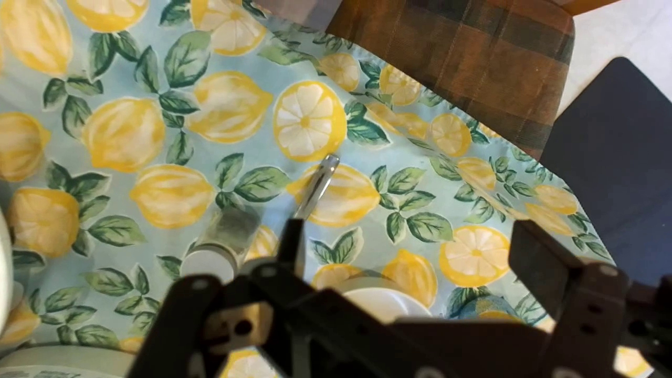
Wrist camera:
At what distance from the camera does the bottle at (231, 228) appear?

I'd say 349 mm.

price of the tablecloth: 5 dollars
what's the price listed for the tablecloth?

the tablecloth is listed at 5 dollars.

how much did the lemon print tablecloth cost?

can't tell from the photo

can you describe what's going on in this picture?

a table is covered with a pale blue cloth printed with yellow lemons and green leaves, and dark gripper parts fill the bottom of the view. a shiny metal utensil-like thing, a clear container with a white end and a round white item sit near the gripper. past the table's edge there's a brown plaid seat and a dark flat panel.

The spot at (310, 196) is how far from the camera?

393 mm, roughly.

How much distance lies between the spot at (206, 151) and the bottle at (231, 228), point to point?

It's about 88 mm.

